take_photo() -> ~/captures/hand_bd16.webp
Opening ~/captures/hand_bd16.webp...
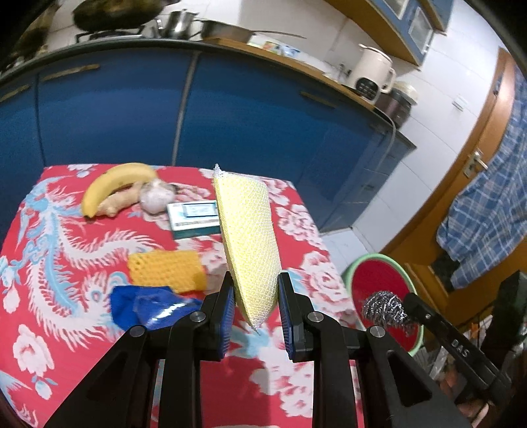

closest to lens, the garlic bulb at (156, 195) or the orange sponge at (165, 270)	The orange sponge
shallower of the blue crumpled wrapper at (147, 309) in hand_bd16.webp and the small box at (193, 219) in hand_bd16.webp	The blue crumpled wrapper
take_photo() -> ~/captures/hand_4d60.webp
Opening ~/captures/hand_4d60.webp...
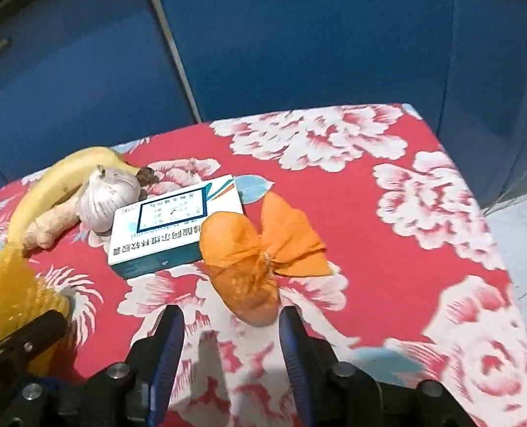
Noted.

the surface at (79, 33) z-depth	0.29 m
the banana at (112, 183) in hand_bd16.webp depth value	0.25 m
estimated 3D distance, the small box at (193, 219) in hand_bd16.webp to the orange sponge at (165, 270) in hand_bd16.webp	0.08 m
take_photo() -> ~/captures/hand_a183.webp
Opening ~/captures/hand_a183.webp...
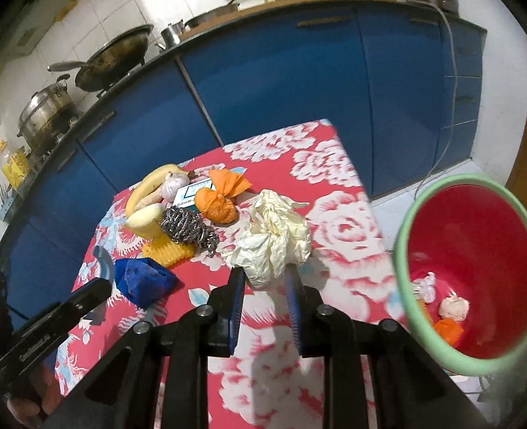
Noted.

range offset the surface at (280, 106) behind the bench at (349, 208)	0.29 m
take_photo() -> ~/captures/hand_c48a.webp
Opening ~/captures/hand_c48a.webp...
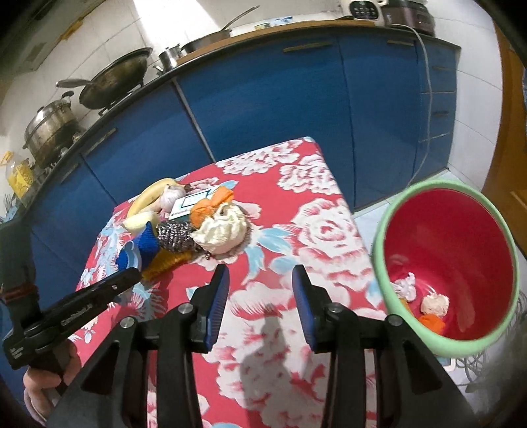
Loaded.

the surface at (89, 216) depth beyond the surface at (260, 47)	0.18 m
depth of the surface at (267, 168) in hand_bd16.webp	0.65 m
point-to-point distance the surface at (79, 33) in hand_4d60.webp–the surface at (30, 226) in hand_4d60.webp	0.28 m
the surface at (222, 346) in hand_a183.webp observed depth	0.06 m
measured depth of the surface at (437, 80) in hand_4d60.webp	0.45 m
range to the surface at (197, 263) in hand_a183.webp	0.24 m
